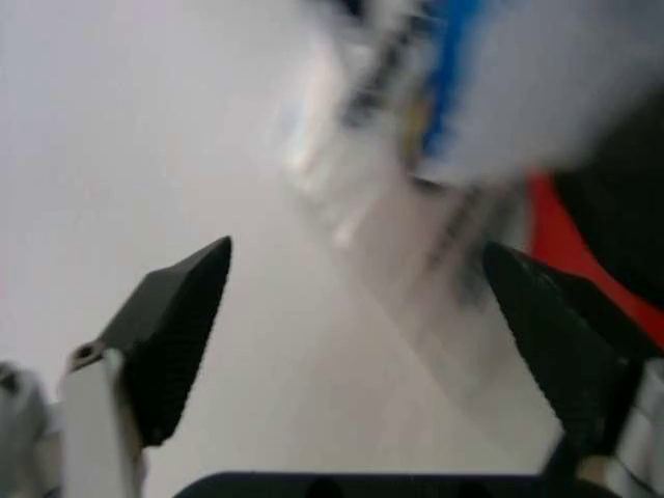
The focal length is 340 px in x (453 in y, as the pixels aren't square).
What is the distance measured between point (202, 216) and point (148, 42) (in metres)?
0.138

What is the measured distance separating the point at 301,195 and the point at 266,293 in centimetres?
8.9

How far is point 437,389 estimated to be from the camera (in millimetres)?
424

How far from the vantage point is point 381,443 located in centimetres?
41.2

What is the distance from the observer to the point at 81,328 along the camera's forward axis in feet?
1.085

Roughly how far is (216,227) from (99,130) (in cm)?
12.9

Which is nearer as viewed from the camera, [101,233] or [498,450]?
[101,233]

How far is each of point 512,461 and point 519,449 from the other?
0.015 metres

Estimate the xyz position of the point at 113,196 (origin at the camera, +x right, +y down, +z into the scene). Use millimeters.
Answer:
(-213, -42, 331)

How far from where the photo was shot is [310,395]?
0.388 m

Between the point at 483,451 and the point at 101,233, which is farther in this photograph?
the point at 483,451

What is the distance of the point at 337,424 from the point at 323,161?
0.229 metres

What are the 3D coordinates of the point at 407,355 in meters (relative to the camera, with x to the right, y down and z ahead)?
(0.095, 0.094, 0.413)

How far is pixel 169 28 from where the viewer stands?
334mm

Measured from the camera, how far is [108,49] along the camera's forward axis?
0.323m

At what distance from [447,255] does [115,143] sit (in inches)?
13.92

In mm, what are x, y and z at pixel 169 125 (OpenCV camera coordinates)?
(-161, -97, 339)

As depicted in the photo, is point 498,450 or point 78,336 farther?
point 498,450

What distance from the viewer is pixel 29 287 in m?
0.319

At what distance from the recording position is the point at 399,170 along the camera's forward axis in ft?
1.175

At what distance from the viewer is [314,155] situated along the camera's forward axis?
0.345 m
